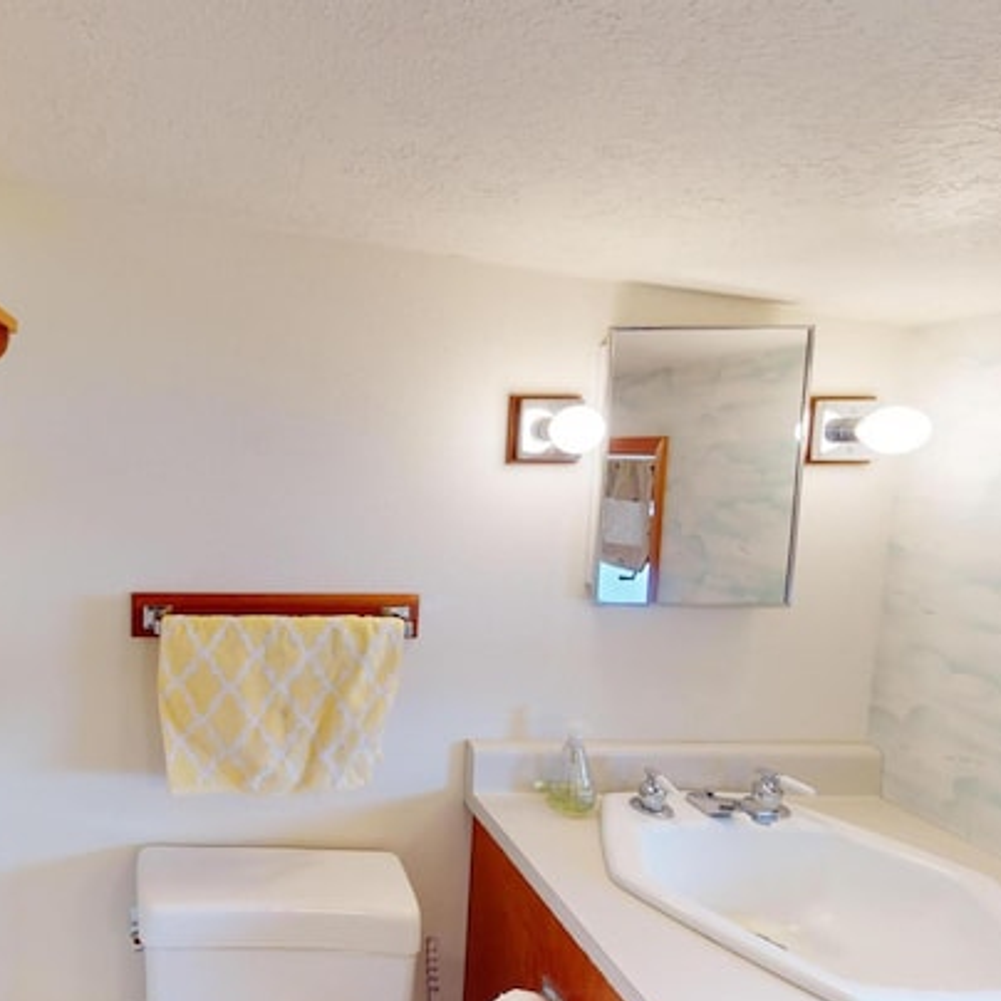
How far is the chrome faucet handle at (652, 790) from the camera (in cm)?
179.2
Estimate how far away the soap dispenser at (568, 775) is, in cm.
183.8
